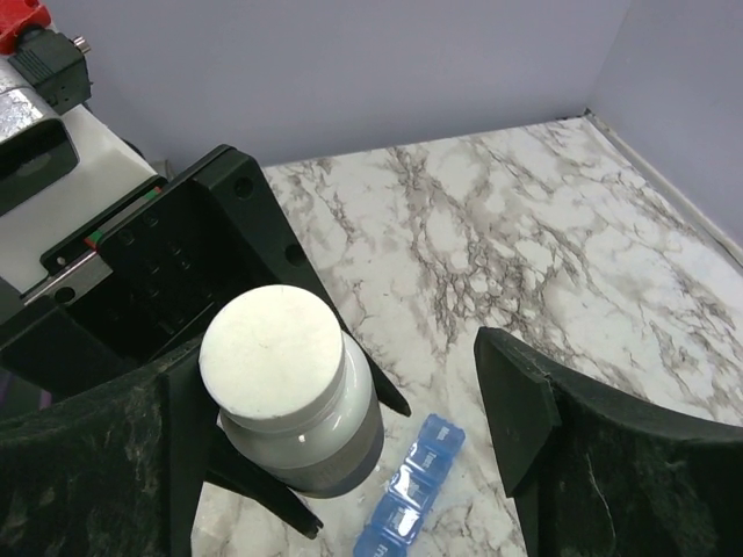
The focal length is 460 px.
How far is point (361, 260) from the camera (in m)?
0.583
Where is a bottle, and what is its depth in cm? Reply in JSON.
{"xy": [287, 377], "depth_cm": 11.8}
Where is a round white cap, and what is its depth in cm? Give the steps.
Location: (272, 347)
Endpoints: (200, 358), (343, 358)
Size in pixels = 343 - 200 = 143 px
Physical size: about 3.8 cm
Depth = focal length * physical size / size in pixels = 460 * 3.8 / 143 = 12.2 cm
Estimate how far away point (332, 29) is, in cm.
60.5
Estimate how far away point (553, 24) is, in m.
0.699
